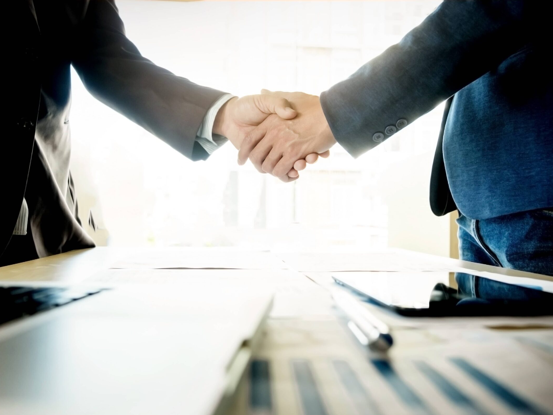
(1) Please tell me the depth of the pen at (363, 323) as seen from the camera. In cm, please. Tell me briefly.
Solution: That's 23.3 centimetres.
